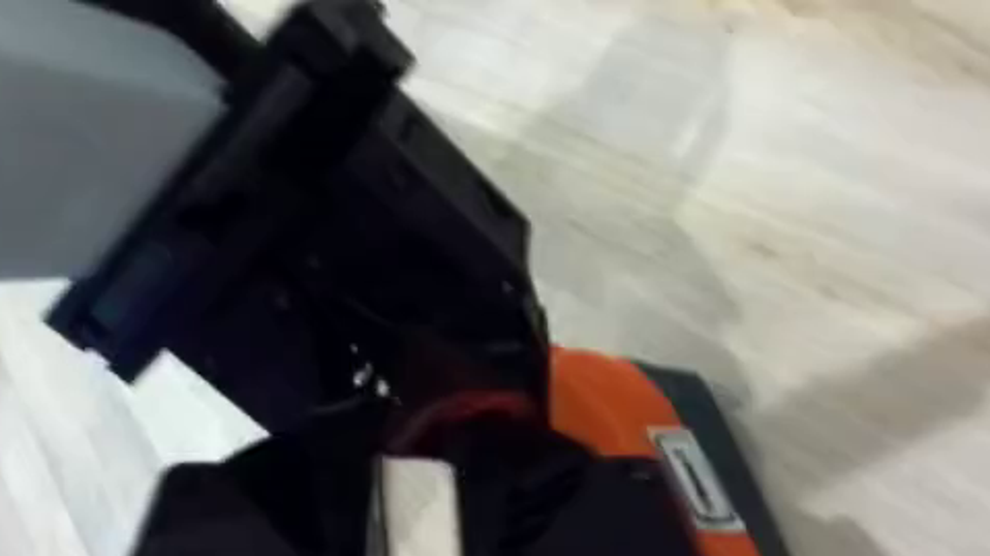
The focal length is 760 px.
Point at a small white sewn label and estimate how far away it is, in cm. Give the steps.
Position in the image: (691, 472)
Opposite edges: (667, 428), (722, 530)
Span in pixels = sqrt((722 - 667)^2 + (530 - 428)^2) = 116 px
Real span ≈ 3.5 cm
Depth = focal length * real span / span in pixels = 760 * 3.5 / 116 = 22.9 cm
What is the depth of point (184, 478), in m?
0.16
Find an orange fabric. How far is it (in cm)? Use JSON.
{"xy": [608, 404], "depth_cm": 24.5}
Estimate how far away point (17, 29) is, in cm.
11.9
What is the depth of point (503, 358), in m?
0.19
